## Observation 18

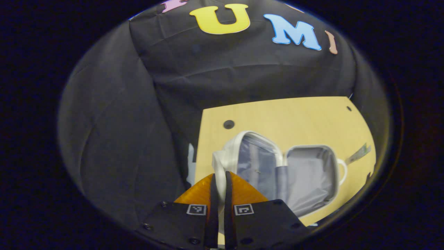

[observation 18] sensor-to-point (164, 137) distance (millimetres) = 997
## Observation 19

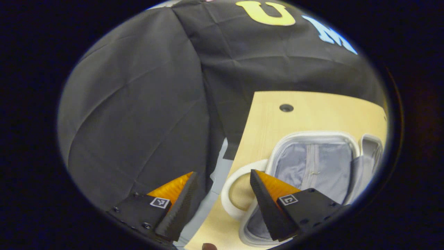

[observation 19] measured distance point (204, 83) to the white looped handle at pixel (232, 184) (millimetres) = 969
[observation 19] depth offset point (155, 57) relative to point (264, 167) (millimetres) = 208
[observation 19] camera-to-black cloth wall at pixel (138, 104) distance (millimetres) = 474
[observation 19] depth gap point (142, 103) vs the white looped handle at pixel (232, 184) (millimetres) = 226
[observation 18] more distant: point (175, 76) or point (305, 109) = point (175, 76)
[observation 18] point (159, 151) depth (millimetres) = 886
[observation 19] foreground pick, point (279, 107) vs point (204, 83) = point (279, 107)
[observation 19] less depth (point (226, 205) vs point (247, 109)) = point (226, 205)
